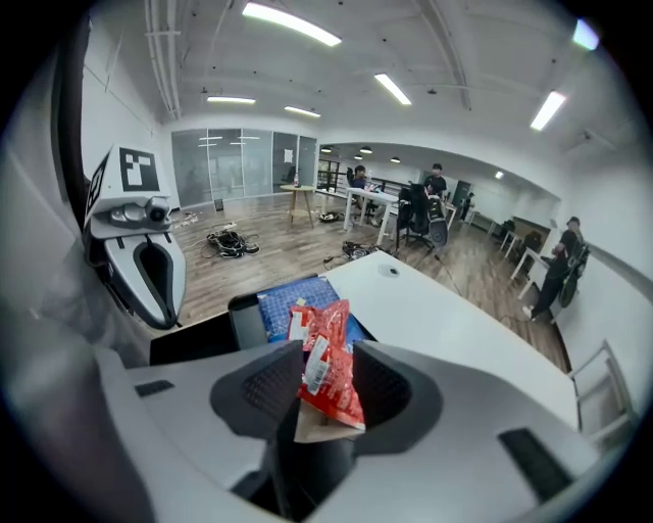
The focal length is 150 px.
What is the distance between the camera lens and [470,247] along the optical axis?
2.899m

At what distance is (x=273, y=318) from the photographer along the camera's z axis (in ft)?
0.521

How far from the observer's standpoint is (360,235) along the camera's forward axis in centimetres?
259.9

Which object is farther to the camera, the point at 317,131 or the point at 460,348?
the point at 317,131

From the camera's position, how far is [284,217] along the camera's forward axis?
300.7 cm

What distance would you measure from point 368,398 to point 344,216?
339.2cm

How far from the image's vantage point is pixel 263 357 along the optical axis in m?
0.064

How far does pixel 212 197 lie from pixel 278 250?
3.649m

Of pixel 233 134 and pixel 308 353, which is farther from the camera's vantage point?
pixel 233 134

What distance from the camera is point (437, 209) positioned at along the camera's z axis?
1.932 metres

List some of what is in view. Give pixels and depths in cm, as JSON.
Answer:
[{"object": "red packet", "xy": [329, 369], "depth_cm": 11.3}]

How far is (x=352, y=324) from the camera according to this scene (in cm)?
16.0

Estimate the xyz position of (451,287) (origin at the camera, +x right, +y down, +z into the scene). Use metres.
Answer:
(1.533, 0.287, 1.616)

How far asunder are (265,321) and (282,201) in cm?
455.7

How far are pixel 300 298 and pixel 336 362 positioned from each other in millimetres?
87

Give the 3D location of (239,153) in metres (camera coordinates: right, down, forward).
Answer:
(-2.608, -3.239, 3.567)

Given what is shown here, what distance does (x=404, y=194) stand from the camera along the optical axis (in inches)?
78.48

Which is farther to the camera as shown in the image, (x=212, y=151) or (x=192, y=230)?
(x=212, y=151)
